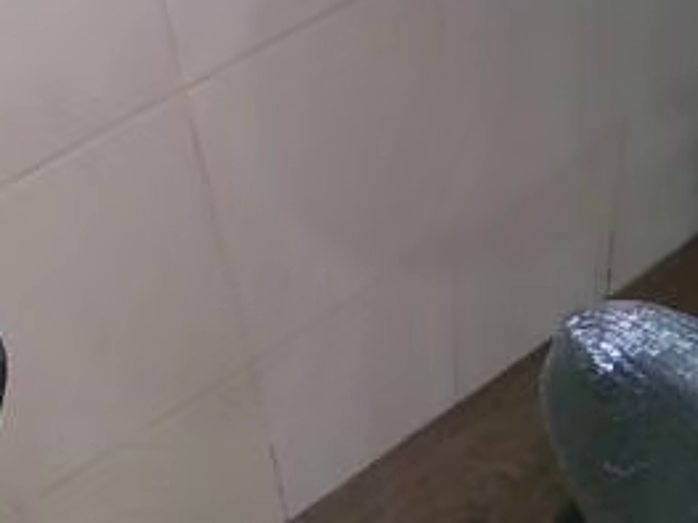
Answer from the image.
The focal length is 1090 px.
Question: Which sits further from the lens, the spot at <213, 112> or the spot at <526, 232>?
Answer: The spot at <526, 232>

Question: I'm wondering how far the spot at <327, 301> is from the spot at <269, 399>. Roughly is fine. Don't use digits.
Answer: Nine centimetres

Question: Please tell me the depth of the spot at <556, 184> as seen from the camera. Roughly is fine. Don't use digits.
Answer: Ninety centimetres

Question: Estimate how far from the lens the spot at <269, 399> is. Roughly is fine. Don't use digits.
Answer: Eighty-two centimetres

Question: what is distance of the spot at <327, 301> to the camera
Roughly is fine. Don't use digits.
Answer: Eighty centimetres

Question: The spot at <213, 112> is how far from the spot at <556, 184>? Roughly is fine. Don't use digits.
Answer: Thirty-seven centimetres

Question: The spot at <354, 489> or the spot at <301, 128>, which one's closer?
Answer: The spot at <301, 128>

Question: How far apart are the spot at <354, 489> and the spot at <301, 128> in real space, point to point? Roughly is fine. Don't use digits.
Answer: Thirty-eight centimetres

